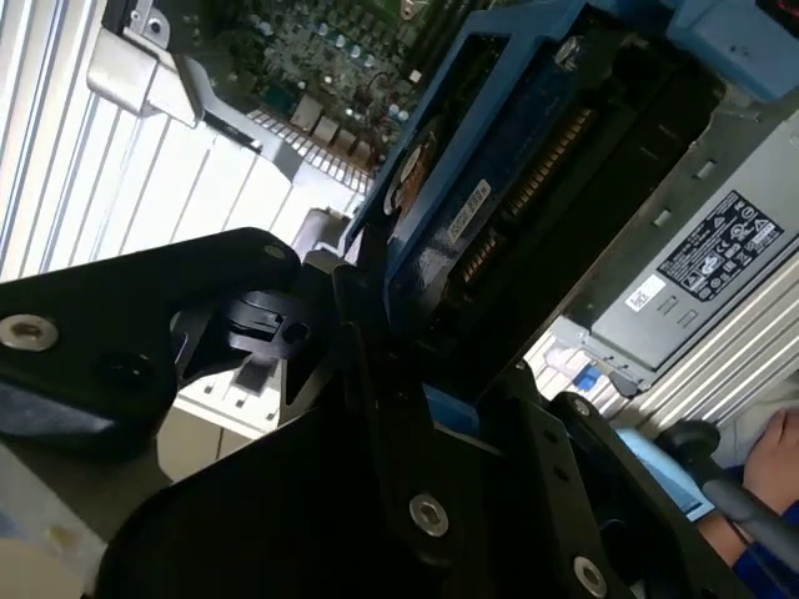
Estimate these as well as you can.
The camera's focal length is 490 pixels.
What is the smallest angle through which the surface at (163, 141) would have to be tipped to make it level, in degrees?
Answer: 0
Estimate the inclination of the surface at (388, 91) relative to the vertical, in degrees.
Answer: 85
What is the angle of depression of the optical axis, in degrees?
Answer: 62
